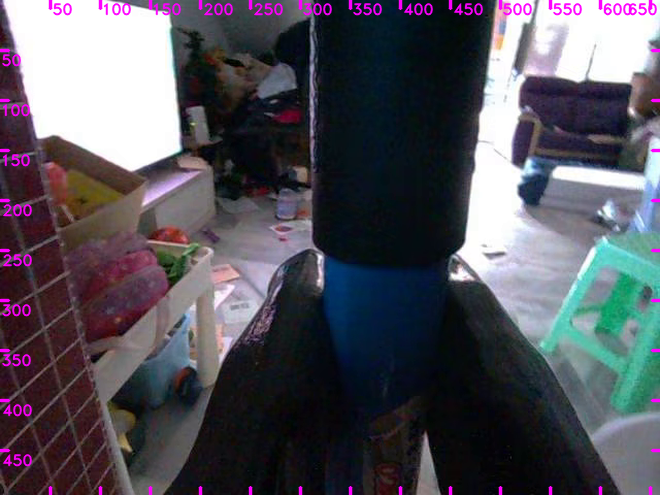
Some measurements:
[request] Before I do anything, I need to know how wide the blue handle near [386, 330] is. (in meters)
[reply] Probably around 0.016 m.
